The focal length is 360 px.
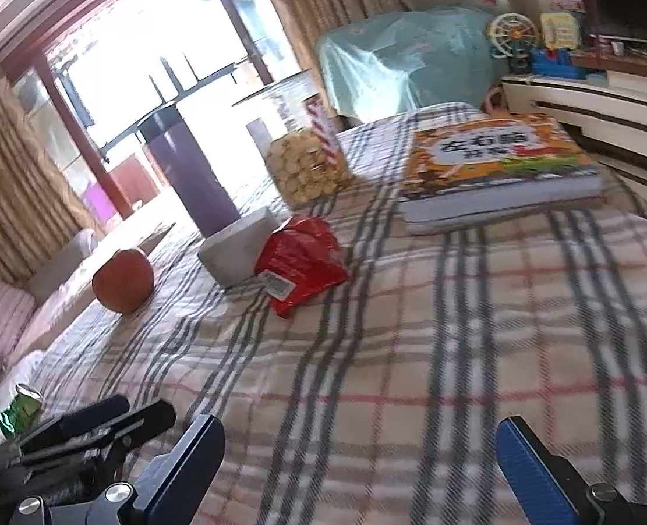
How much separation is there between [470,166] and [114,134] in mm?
3972

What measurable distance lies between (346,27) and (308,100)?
212.3cm

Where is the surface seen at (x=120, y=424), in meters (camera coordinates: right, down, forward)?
(-0.108, 0.078, 0.151)

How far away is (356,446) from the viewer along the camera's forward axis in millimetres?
148

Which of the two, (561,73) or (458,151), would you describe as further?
(561,73)

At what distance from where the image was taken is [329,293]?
0.250 m

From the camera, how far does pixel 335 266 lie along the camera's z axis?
25.2 cm

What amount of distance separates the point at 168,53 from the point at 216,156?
1.330m

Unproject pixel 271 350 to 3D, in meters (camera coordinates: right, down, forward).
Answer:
(-0.035, 0.057, 0.229)

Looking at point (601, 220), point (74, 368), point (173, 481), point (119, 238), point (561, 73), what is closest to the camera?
point (173, 481)

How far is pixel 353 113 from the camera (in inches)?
82.41

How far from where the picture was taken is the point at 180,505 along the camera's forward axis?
0.069 meters

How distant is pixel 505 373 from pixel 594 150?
5.023 ft

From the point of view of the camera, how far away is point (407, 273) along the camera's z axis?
0.735 ft

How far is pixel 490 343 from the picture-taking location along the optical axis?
156 mm

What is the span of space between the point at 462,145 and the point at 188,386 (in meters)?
0.316

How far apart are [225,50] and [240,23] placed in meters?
1.369

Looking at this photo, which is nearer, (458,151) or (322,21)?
(458,151)

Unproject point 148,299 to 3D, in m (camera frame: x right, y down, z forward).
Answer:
(-0.239, 0.042, 0.444)

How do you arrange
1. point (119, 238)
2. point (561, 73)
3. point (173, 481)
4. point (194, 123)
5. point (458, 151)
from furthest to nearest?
point (194, 123), point (119, 238), point (561, 73), point (458, 151), point (173, 481)

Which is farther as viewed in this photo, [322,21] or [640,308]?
[322,21]

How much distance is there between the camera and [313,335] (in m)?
0.224

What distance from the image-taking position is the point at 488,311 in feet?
0.560
